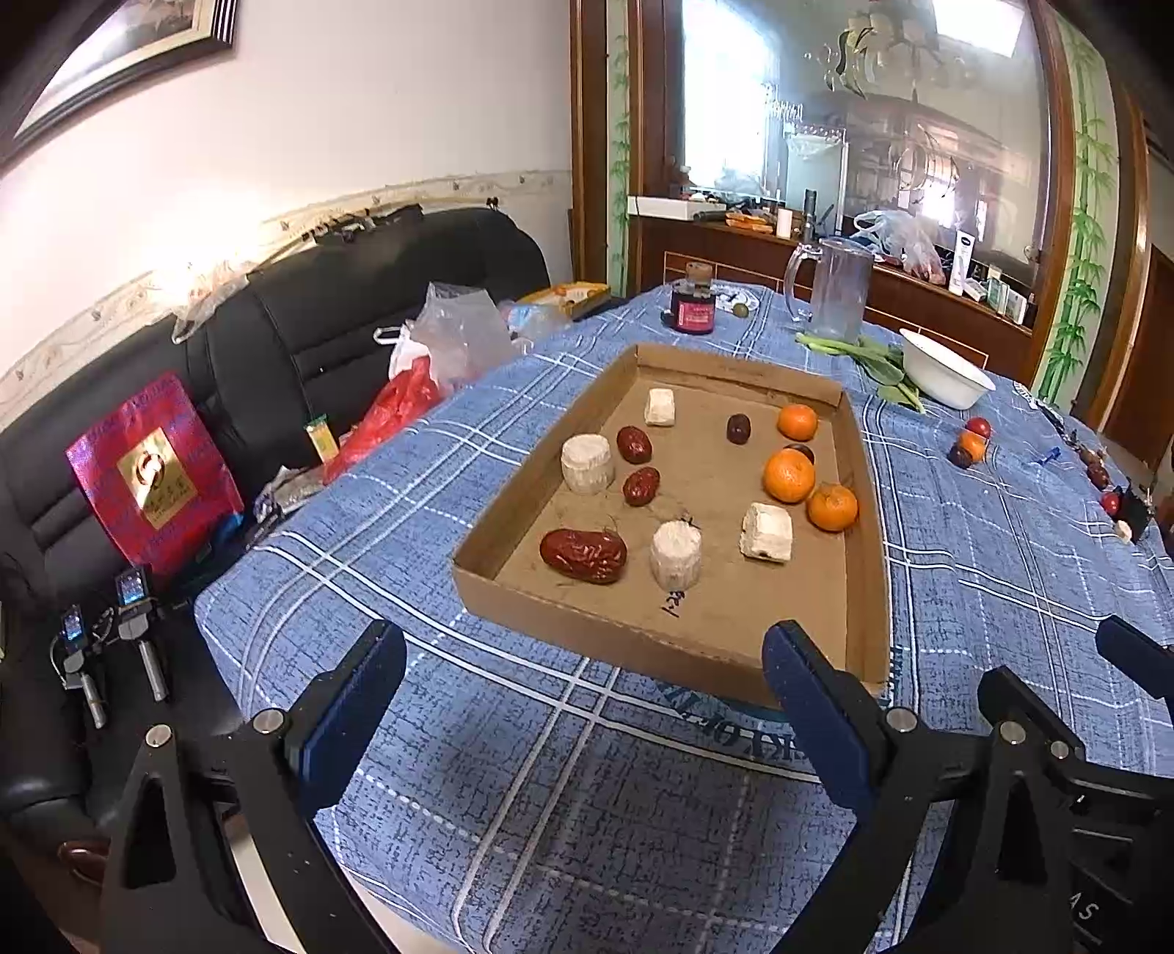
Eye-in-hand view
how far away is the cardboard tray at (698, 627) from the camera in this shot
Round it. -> 21 cm
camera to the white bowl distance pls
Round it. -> 40 cm
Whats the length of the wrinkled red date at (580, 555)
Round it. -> 4 cm
